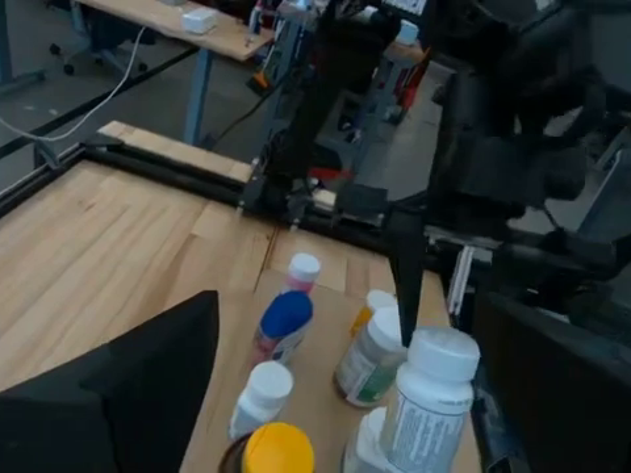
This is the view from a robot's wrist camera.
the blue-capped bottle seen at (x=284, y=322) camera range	45 centimetres
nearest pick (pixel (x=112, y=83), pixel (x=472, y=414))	Pixel (x=472, y=414)
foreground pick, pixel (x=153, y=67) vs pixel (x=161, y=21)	Pixel (x=161, y=21)
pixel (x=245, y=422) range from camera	39 centimetres
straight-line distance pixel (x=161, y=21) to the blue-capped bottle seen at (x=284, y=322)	213 centimetres
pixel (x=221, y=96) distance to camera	374 centimetres
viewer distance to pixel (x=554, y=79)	25 centimetres
